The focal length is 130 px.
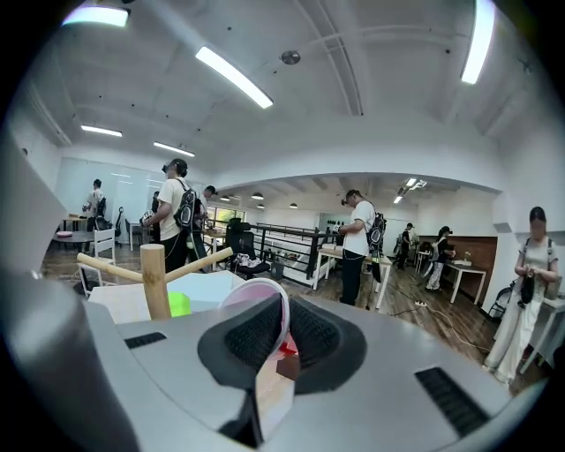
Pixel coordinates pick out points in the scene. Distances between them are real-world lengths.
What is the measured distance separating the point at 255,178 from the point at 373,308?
12.970 feet

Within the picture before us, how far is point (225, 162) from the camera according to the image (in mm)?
4311

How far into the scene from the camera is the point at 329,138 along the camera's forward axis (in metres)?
2.406

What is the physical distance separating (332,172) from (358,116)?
1.364 meters

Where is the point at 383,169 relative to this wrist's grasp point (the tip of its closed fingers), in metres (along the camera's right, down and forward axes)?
(1.704, -1.075, 1.805)

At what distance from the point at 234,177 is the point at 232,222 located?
90.57 inches

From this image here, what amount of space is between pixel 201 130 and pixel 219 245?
3.469 m

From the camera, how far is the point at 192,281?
52.2 cm

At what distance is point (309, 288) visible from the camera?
2.410m

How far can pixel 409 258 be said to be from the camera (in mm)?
3853

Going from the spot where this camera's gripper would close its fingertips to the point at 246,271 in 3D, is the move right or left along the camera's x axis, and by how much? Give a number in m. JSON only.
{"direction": "left", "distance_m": 0.540}

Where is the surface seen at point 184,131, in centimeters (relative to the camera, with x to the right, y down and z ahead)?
(-310.5, -294.6, 294.2)

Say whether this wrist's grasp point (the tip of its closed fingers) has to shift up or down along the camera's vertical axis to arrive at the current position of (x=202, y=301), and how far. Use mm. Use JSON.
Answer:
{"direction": "down", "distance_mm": 226}

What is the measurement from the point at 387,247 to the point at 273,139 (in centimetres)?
536.9

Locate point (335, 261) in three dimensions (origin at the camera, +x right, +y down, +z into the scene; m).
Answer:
(1.325, 0.899, 3.439)

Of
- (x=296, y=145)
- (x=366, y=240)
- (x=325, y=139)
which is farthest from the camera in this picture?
(x=296, y=145)

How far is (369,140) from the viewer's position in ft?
6.566

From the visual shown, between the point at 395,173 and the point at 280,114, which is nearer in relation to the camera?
the point at 395,173

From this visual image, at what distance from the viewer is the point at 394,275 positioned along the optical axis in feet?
10.613

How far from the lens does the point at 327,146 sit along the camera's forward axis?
8.009 ft

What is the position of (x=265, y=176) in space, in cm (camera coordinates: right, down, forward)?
(-54.5, -138.2, 335.6)

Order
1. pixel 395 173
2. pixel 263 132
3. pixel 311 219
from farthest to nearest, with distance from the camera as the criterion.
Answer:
pixel 311 219 > pixel 263 132 > pixel 395 173

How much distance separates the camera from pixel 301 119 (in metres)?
2.697

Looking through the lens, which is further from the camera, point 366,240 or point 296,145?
point 296,145

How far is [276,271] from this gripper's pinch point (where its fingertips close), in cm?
262.4

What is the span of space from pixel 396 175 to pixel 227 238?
10.823 ft
